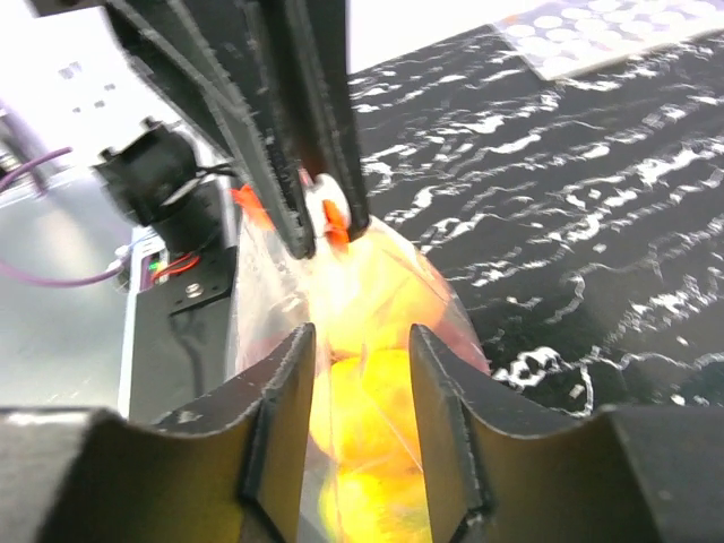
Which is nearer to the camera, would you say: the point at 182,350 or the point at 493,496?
the point at 493,496
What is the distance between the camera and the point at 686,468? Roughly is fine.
Depth: 3 centimetres.
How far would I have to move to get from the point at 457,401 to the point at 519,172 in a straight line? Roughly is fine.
Somewhere around 44 centimetres.
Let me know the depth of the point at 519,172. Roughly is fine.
I'd say 47 centimetres.
